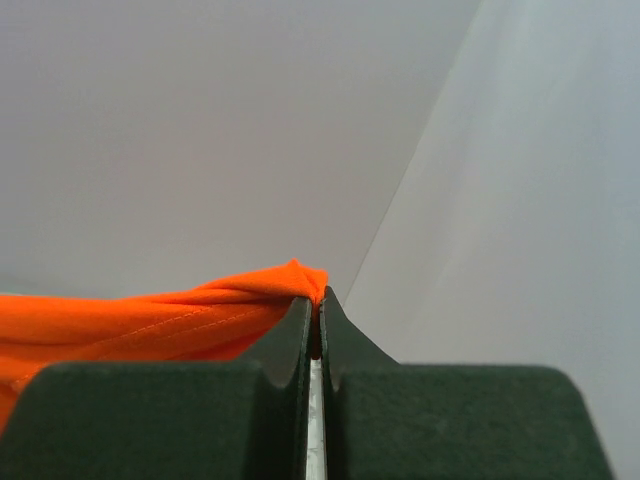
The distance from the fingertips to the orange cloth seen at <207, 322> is 4.2 cm.
